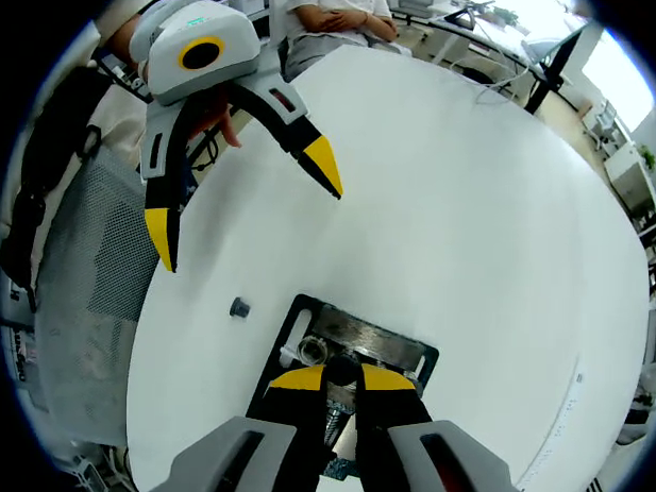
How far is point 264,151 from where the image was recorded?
9.94 inches

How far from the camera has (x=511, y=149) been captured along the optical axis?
235mm

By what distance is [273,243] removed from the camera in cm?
21.2

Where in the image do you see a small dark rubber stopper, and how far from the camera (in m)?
[342,371], 0.102 m

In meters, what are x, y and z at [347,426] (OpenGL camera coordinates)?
(0.013, -0.136, -0.129)

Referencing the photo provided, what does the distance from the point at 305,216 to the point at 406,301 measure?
0.124 m

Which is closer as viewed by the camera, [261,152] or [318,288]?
[318,288]

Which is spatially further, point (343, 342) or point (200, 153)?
point (200, 153)

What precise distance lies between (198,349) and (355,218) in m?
0.207

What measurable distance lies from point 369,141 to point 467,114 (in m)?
0.189

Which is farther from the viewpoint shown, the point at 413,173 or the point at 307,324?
the point at 413,173

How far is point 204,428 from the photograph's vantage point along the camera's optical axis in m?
0.154

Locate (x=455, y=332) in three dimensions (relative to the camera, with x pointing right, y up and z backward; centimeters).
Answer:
(11.6, -7.7, -17.1)

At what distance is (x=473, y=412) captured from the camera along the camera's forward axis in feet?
0.459

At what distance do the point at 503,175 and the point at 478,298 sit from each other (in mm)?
172

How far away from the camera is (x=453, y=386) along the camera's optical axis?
0.504ft

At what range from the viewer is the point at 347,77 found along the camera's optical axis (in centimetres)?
30.0

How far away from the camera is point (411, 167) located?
22.9 cm
